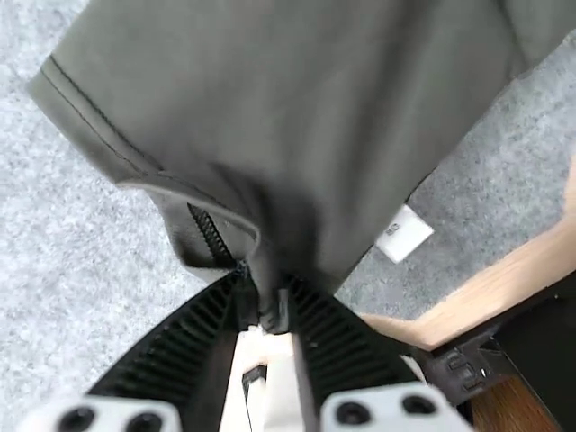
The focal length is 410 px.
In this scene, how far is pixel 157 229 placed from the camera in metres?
0.219

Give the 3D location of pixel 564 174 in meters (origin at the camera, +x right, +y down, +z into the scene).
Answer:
(0.142, -0.019, 0.203)

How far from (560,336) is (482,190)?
0.292ft

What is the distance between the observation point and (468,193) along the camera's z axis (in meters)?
0.209

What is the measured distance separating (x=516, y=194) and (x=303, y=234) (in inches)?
4.55

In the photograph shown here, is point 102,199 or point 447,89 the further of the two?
point 102,199

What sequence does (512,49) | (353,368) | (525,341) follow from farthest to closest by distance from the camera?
(525,341), (512,49), (353,368)

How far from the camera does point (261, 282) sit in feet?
0.412

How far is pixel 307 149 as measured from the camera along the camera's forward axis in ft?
0.583

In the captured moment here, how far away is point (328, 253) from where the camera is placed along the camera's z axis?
7.16 inches

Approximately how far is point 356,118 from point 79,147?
0.125 m

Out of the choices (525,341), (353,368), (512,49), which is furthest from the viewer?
(525,341)

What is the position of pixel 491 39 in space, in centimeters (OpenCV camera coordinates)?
(8.7, -7.1, 16.7)

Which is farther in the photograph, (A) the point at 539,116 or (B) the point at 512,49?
(A) the point at 539,116

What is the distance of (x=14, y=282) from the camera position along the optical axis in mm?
235

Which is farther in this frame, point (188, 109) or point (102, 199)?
point (102, 199)

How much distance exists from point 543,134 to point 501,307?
0.101 m

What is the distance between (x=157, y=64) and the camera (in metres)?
0.173

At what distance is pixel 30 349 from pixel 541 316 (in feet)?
0.985

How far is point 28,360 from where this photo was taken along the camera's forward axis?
0.254 metres

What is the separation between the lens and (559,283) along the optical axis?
23.2 centimetres

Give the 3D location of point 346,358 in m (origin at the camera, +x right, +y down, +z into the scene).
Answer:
(0.015, 0.032, 0.090)
